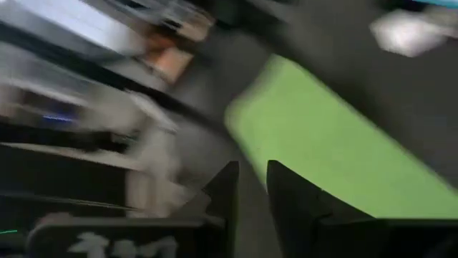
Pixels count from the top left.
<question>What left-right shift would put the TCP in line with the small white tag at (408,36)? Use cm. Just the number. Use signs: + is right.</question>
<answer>19.8</answer>
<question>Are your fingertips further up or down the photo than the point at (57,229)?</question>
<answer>up</answer>
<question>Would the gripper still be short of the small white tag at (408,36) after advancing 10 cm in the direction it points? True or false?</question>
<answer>true</answer>
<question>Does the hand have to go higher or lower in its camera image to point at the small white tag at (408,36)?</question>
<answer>up</answer>
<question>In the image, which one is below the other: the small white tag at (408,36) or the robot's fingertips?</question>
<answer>the robot's fingertips</answer>
